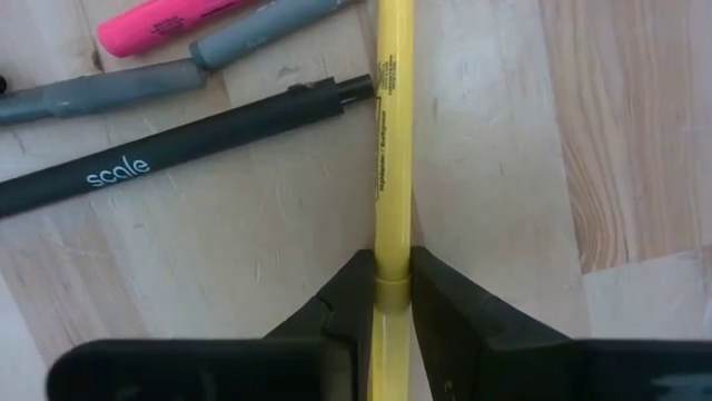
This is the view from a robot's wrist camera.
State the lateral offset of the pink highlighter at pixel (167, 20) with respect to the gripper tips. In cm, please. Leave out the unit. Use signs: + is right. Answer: -5.4
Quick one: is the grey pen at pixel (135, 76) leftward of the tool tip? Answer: Yes.
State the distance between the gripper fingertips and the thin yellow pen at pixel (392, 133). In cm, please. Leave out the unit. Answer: 4.1
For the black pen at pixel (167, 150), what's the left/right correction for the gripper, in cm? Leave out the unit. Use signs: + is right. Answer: -5.7
